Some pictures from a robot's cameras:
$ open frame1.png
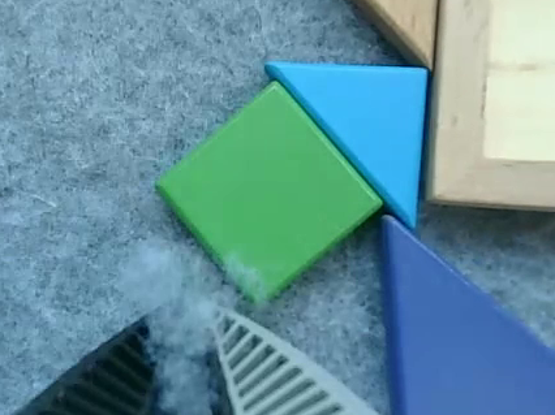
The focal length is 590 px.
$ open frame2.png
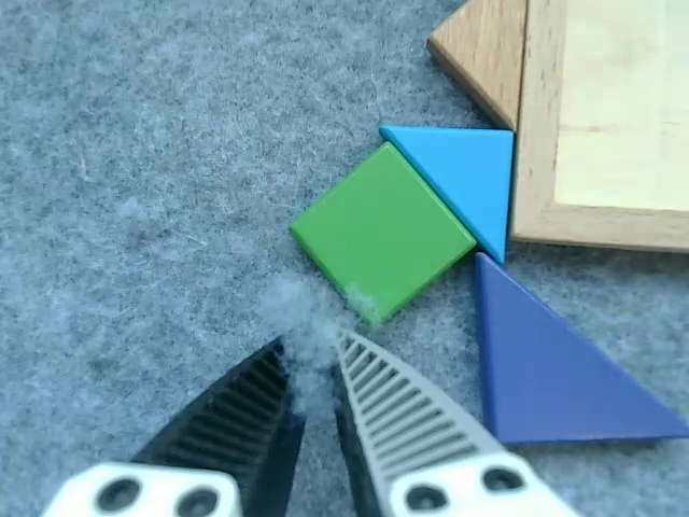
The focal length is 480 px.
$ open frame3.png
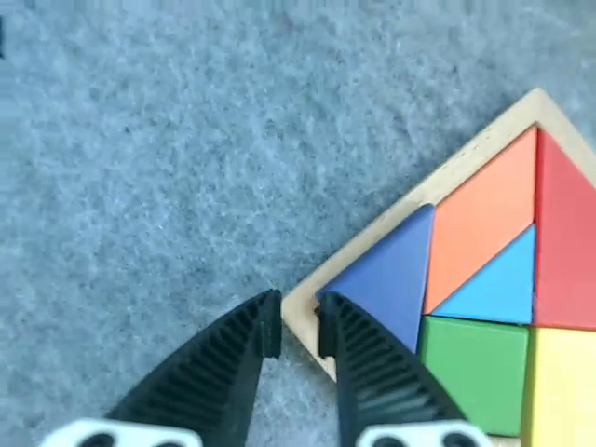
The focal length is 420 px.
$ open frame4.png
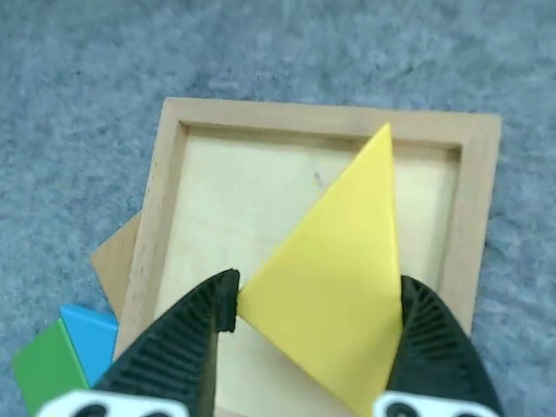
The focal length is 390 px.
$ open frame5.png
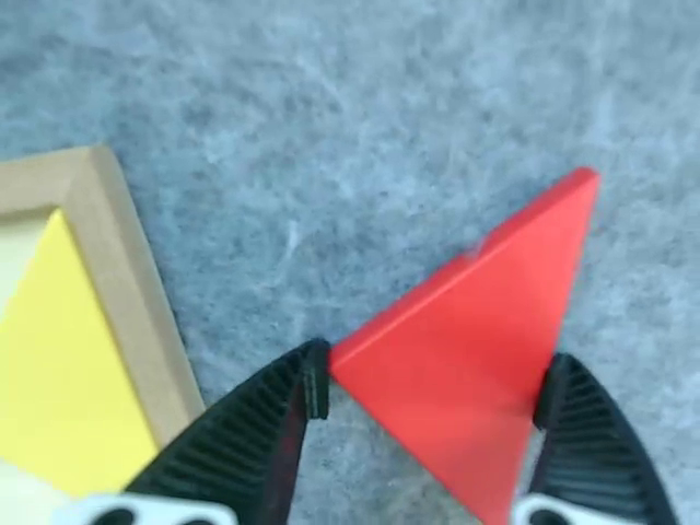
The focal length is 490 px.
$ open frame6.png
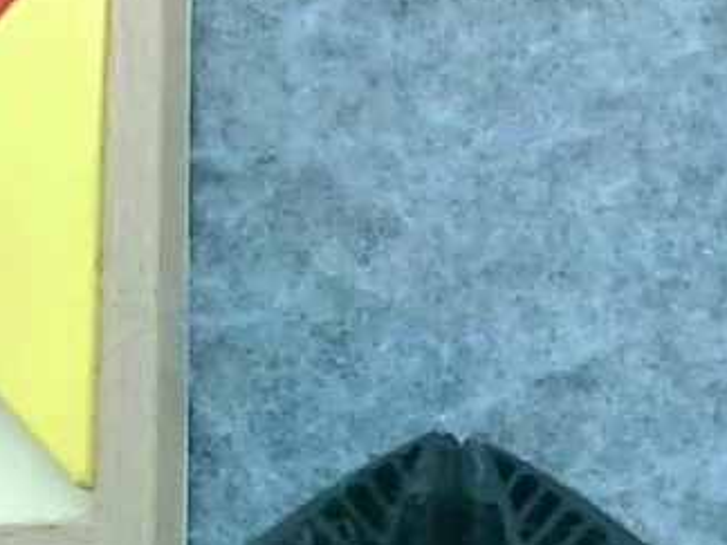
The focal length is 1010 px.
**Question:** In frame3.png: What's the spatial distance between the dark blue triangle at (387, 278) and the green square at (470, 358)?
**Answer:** 36 mm.

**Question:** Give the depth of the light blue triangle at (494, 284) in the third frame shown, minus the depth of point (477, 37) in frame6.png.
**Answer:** -23 mm.

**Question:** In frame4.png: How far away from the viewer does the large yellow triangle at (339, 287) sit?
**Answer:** 104 mm.

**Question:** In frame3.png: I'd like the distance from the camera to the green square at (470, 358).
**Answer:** 131 mm.

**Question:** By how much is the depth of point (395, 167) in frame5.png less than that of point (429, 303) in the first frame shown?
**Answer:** 21 mm.

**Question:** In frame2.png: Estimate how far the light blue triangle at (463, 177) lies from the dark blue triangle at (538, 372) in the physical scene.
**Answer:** 50 mm.

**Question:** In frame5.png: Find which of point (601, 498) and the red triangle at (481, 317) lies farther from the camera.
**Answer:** The red triangle at (481, 317).

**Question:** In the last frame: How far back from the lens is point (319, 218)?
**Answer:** 159 mm.

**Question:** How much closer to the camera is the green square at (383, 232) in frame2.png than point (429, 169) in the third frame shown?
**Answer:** 30 mm.

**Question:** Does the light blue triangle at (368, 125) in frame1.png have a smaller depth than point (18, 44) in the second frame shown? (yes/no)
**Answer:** Yes.

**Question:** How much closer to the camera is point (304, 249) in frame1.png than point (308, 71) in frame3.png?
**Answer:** 30 mm.

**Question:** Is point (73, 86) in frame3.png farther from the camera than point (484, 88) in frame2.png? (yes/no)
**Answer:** Yes.

